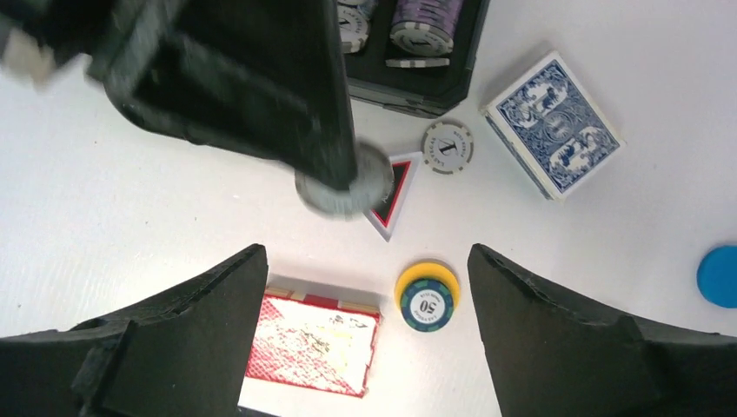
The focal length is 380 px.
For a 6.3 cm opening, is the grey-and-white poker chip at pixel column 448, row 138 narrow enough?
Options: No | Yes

Yes

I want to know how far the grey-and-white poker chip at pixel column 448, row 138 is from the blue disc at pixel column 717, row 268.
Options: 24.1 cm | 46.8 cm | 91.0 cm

24.1 cm

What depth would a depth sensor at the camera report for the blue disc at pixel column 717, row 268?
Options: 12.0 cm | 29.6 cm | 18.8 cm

29.6 cm

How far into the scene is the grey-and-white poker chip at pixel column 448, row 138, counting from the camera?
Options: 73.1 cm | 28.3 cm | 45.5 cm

28.3 cm

